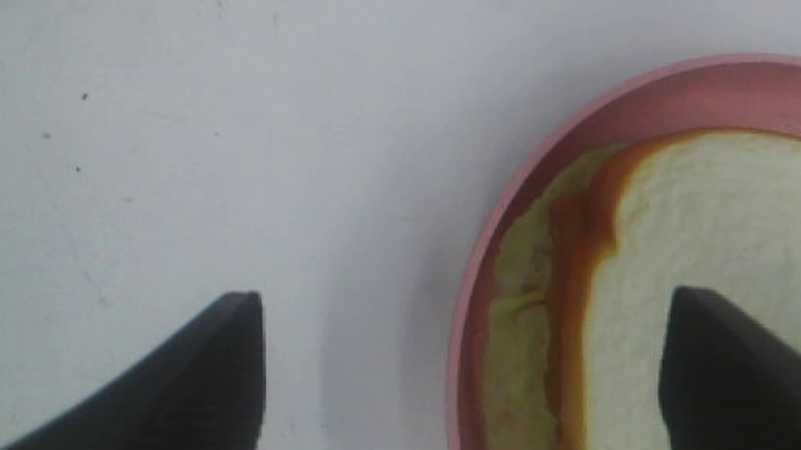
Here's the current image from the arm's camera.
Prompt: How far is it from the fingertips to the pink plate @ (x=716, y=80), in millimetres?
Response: About 170 millimetres

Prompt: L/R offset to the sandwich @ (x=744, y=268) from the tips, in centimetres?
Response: Right by 7.9 centimetres

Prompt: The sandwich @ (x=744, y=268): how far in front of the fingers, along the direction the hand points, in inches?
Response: About 3.5 inches

